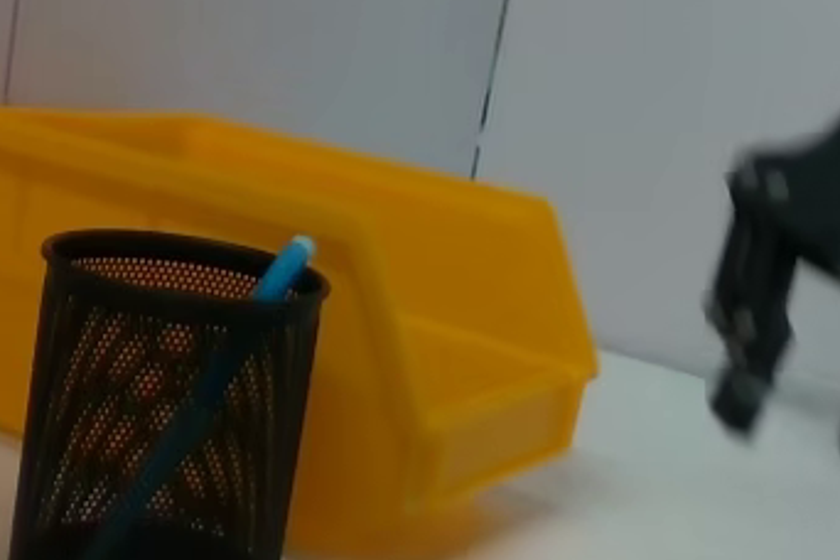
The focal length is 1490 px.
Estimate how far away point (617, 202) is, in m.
0.91
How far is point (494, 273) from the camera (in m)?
0.59
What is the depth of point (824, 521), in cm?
65.7
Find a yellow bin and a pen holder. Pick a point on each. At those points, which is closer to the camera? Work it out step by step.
Yellow bin: at (455, 354), depth ~ 60.1 cm
Pen holder: at (143, 310), depth ~ 39.5 cm
Depths: 39.5 < 60.1
Closer: pen holder
